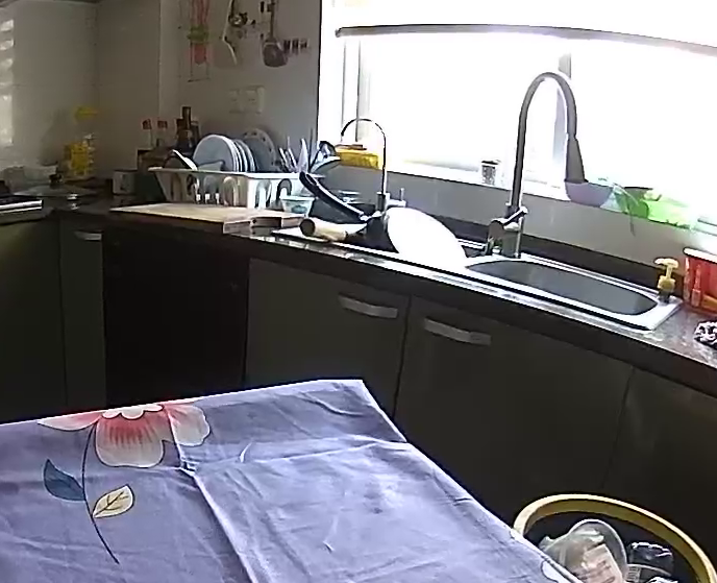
Seen from the camera, which is farther off, the purple floral tablecloth near column 206, row 575 or the spot at pixel column 611, row 348?
Answer:
the spot at pixel column 611, row 348
Seen from the camera, which is farther off, the spot at pixel column 640, row 229 or the spot at pixel column 95, row 246?
Answer:
the spot at pixel column 95, row 246
Seen from the camera, which is farther off, the spot at pixel column 601, row 427 or the spot at pixel column 580, row 93?
Answer:
the spot at pixel column 580, row 93
